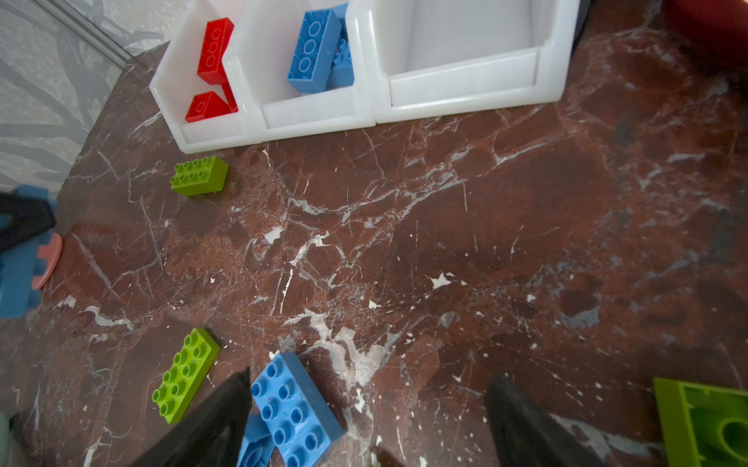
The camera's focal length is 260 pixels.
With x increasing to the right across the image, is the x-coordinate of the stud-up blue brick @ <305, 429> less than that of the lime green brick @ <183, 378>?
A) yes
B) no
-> B
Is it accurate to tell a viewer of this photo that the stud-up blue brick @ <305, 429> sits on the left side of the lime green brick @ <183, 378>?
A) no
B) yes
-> A
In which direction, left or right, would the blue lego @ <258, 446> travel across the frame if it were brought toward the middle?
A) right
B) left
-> A
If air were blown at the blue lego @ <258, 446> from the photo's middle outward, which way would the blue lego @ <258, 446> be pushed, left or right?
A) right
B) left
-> B
